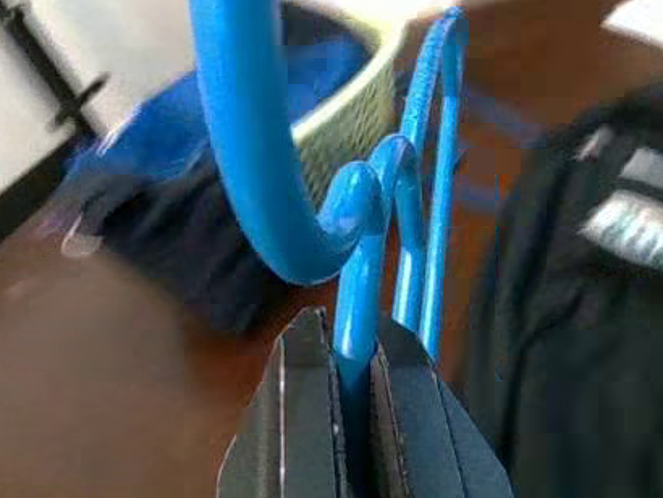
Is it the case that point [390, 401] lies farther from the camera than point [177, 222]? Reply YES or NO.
NO
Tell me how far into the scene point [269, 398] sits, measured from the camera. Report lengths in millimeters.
82 millimetres
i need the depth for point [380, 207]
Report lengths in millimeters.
93 millimetres
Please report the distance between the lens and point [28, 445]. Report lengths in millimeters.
450 millimetres
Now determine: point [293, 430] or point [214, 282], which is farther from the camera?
point [214, 282]
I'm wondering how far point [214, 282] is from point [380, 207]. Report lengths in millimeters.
368 millimetres
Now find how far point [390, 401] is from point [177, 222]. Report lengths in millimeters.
373 millimetres
